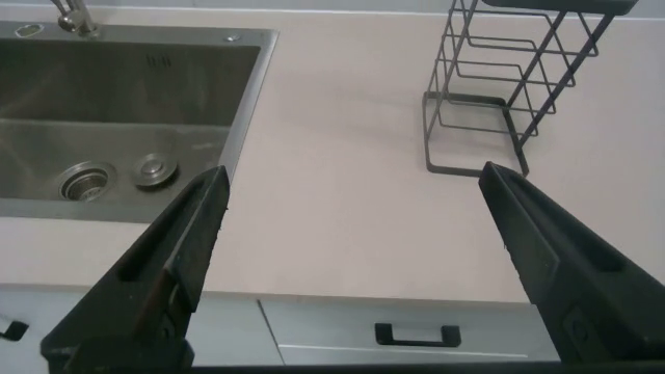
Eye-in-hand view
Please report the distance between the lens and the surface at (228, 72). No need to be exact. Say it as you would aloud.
Sixty-three centimetres
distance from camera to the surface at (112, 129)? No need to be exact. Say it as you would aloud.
Seventy-one centimetres
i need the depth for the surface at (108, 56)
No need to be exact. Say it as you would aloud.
Sixty-two centimetres
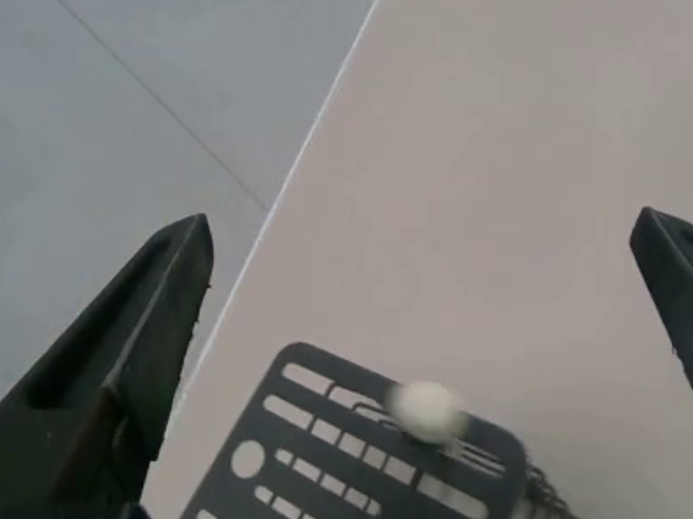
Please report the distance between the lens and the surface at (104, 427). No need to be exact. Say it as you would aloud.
Eight centimetres
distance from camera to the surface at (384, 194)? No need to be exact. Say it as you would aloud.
Seventy centimetres
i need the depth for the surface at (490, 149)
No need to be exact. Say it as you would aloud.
Sixty-five centimetres
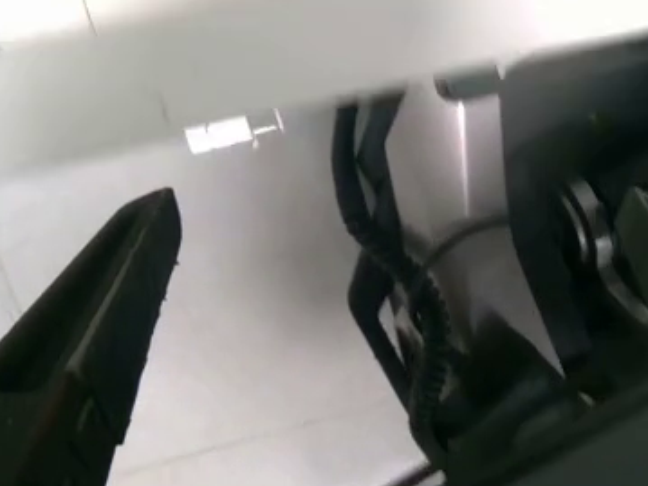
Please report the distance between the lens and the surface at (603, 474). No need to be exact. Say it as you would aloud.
Twenty-three centimetres
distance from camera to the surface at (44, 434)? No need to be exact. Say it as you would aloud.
Seven centimetres
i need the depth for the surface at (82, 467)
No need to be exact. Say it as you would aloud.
Eight centimetres
